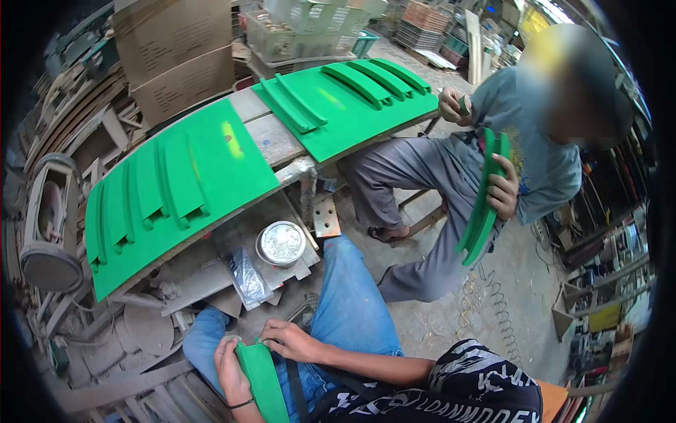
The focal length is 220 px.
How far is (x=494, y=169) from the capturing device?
33.5cm

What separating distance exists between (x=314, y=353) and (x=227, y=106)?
67.0 centimetres

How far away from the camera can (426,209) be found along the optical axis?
1.238 m

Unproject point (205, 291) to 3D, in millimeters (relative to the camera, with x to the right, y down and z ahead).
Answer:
(-442, 256, 621)

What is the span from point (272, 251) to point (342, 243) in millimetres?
198

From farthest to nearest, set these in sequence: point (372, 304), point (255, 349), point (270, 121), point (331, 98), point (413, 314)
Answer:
point (413, 314)
point (331, 98)
point (270, 121)
point (372, 304)
point (255, 349)

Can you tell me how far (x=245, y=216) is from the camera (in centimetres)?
76.7

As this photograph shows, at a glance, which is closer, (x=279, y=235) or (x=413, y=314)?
(x=279, y=235)

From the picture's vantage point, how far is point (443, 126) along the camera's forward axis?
1.572 meters

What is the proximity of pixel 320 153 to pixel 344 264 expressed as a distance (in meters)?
0.280

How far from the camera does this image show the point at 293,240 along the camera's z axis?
62.3 cm

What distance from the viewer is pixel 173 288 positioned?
553 millimetres

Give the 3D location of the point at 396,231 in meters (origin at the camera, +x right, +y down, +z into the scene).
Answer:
(0.296, 0.067, 0.987)

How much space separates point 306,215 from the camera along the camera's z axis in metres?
0.725

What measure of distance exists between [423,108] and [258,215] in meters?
0.707

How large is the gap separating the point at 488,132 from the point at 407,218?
0.868 meters

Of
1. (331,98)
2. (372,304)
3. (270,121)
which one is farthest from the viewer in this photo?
(331,98)

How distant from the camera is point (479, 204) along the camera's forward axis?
40.3cm

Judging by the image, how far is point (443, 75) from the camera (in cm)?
218.1

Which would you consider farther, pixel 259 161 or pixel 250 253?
pixel 250 253

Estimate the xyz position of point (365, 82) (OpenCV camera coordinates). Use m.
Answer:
(0.104, -0.444, 0.610)

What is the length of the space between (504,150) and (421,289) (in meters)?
0.430
